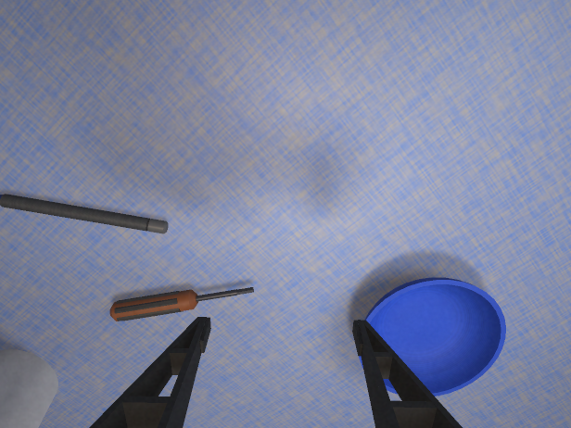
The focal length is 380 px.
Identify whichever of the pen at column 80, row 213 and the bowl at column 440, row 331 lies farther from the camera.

bowl

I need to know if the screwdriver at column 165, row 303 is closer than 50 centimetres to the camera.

Yes.

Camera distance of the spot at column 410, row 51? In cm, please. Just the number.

18.4

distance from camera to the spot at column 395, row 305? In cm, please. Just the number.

23.5

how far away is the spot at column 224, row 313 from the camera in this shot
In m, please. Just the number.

0.242

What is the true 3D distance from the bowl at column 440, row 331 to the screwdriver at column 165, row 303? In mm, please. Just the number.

175

